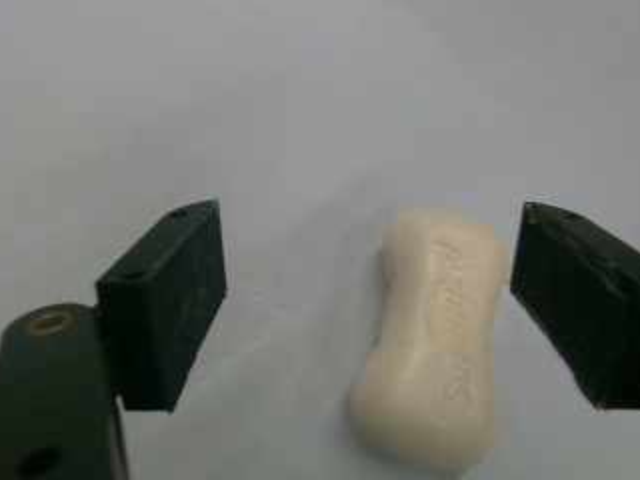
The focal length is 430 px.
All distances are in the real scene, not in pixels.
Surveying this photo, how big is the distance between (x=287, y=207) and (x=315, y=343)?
60 millimetres

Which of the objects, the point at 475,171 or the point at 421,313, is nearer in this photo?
the point at 421,313

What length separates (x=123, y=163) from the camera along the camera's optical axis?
188mm

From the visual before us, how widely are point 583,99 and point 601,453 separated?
7.43 inches

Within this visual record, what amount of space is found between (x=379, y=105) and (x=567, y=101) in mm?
114

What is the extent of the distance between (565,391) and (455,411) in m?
0.071

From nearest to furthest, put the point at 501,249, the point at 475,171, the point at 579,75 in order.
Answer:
the point at 501,249, the point at 475,171, the point at 579,75

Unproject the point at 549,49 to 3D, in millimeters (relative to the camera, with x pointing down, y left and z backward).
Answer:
(-116, -139, -255)

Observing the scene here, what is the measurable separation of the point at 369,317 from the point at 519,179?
110mm

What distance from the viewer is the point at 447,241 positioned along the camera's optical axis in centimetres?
15.9

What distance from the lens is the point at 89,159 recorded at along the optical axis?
0.612 ft

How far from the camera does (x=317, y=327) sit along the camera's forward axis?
171 millimetres

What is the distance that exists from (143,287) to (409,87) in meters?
0.196

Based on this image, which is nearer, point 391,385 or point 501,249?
point 391,385

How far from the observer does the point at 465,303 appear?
15.0 cm

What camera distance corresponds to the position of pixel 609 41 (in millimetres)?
265

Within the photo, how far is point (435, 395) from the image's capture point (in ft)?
0.446

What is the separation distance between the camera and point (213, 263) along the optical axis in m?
0.099

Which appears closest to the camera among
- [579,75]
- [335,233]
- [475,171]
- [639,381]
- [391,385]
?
[639,381]

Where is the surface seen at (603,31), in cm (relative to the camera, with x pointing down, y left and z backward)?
(-13.4, -18.2, -26.7)

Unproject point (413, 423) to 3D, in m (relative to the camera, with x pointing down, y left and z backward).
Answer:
(0.058, -0.029, -0.134)

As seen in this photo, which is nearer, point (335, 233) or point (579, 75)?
point (335, 233)

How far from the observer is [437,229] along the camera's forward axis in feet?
0.529
